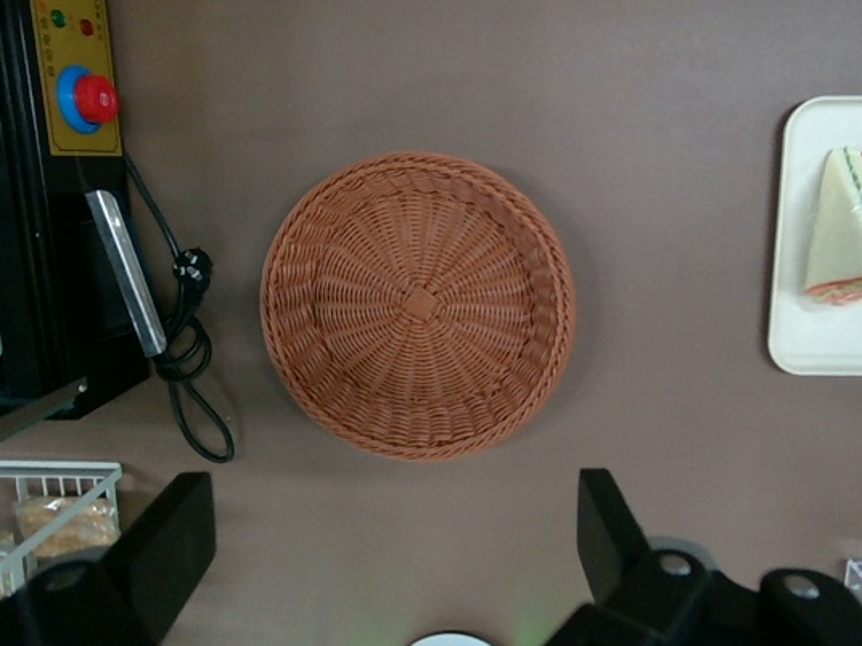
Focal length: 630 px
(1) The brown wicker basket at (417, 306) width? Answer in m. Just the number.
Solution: 0.291
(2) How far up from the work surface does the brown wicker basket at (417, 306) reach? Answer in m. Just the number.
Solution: 0.056
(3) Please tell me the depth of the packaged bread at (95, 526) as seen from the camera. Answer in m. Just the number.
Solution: 0.664
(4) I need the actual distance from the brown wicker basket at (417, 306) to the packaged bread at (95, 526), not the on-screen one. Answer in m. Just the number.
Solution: 0.425
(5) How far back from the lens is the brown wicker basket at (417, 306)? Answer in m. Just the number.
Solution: 0.624
